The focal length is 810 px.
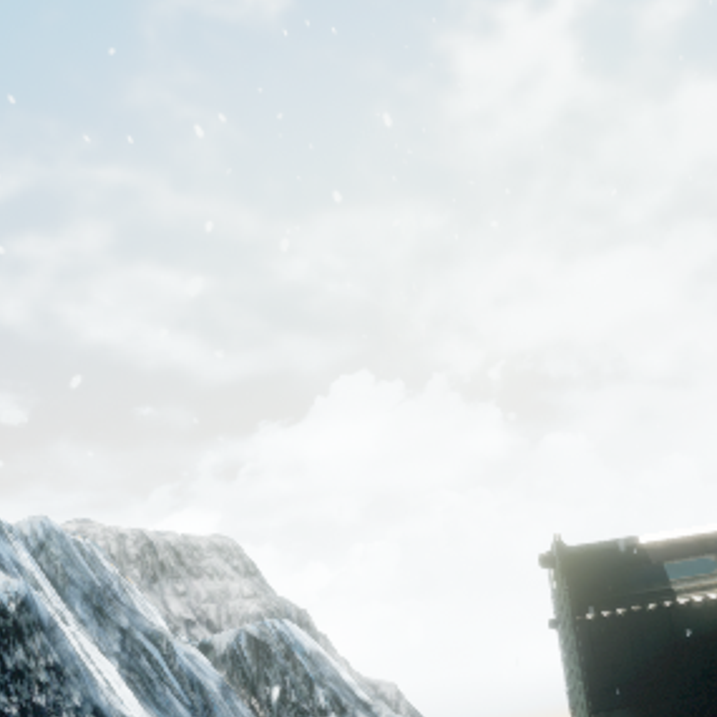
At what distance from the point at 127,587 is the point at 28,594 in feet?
8.30

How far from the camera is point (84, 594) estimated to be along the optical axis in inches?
299

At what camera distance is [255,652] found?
8179 millimetres

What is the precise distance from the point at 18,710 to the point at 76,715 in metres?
0.29

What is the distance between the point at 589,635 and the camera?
16654 millimetres

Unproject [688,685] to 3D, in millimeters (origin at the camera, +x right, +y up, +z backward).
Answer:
(6895, -6738, -15909)

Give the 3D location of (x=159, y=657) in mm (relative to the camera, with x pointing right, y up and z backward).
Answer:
(-1486, -2427, -7225)

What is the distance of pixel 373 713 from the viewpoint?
784 centimetres

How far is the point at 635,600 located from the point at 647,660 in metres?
1.29

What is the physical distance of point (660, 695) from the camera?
52.4 ft

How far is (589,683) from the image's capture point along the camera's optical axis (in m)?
16.4

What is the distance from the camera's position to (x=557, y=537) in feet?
63.9

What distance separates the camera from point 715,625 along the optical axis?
1614 centimetres

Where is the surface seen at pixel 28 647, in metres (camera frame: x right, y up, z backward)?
(-1.85, -1.70, -5.42)

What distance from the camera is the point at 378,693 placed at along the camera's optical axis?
1274 cm

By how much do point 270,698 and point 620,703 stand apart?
1113cm
